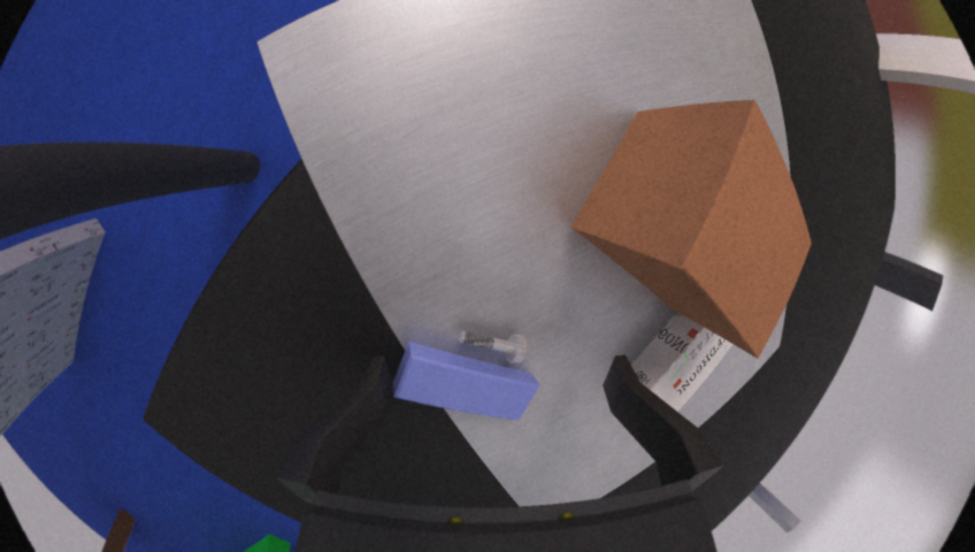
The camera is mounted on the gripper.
Depth of the block at (x=462, y=383) from the viewer? around 149 mm
From the jaws, how far left or right is the block at (x=462, y=383)? left by 18 mm
How far is it, along the gripper's heading, from the fingertips to the bolt? around 15 mm
If you want to line up with the box at (x=704, y=216), is it a left or a right move? right
tool tip to the box at (x=680, y=360), distance please around 118 mm
In which direction and by how much should the end effector translate sideways to align with the bolt? right by 5 mm
Lateral offset direction of the spot at pixel (x=663, y=386) relative to the TCP: left or right? right
